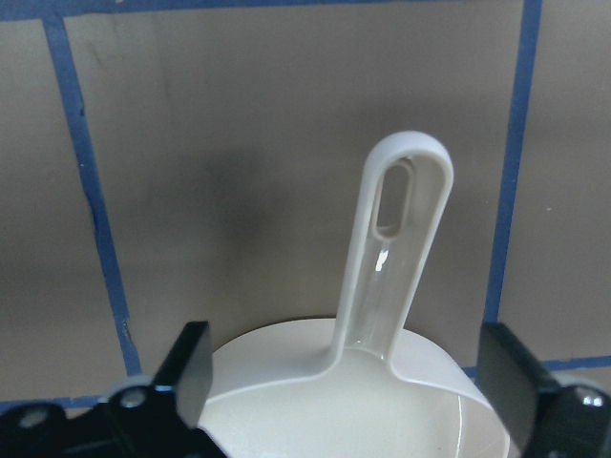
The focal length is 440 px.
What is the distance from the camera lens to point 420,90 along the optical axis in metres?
0.231

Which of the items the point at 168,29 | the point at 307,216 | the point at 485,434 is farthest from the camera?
the point at 485,434

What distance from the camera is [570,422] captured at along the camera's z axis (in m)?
0.093

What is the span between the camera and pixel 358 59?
224mm

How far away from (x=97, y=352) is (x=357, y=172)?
19.2 centimetres

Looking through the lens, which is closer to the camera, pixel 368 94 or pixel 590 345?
pixel 368 94

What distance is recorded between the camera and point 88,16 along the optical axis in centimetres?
21.2

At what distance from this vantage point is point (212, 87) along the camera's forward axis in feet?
0.737

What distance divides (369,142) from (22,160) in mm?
184

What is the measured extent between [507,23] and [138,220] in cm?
22.0

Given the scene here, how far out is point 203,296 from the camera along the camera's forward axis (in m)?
0.263

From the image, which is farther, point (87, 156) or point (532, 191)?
point (532, 191)

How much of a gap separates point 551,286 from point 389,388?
12.0 cm

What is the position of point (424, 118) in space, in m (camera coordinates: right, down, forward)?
(0.061, -0.058, 0.236)

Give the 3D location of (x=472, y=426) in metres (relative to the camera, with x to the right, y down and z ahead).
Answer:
(0.105, 0.128, 0.284)

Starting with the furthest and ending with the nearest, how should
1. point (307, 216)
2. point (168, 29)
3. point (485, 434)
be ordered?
1. point (485, 434)
2. point (307, 216)
3. point (168, 29)

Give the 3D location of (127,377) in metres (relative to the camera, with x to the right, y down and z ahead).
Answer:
(-0.115, 0.094, 0.277)

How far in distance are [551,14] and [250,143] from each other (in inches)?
6.57

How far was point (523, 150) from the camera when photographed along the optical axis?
9.63 inches

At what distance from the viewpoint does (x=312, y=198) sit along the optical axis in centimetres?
24.7

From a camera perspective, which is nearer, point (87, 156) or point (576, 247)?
point (87, 156)

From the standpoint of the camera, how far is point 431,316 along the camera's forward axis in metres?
0.277

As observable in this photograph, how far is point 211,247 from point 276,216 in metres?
0.042
